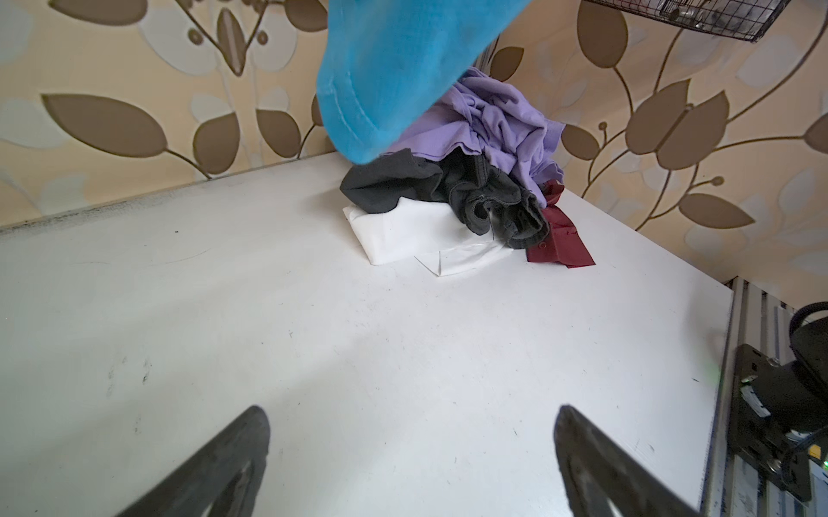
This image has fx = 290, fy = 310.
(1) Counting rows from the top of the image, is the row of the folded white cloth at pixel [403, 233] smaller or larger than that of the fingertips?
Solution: smaller
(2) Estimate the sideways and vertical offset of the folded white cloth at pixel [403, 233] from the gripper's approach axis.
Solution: 0.9 centimetres to the left; 6.9 centimetres down
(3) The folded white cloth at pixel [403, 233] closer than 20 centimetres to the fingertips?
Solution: no
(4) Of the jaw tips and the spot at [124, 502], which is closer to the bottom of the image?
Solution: the spot at [124, 502]
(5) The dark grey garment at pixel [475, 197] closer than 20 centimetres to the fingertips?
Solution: no
